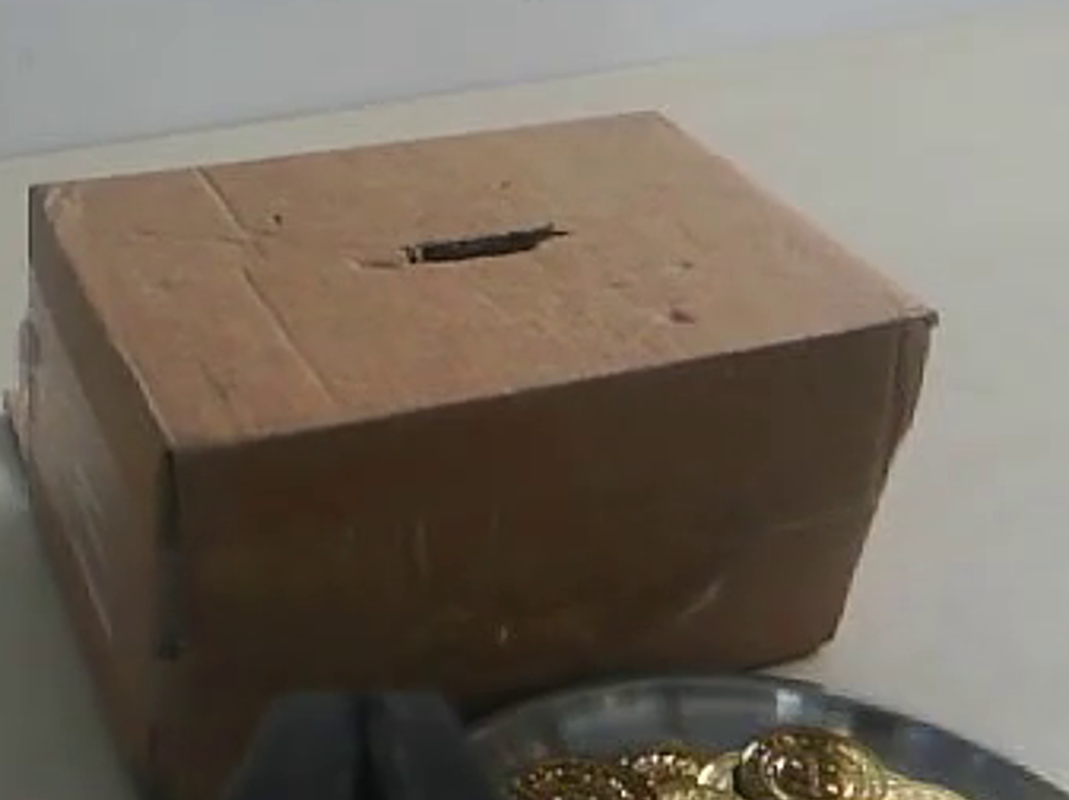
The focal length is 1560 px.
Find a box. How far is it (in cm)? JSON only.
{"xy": [486, 414], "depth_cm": 33.6}
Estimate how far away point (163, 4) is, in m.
0.681
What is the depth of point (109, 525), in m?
0.355
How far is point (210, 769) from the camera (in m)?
0.360
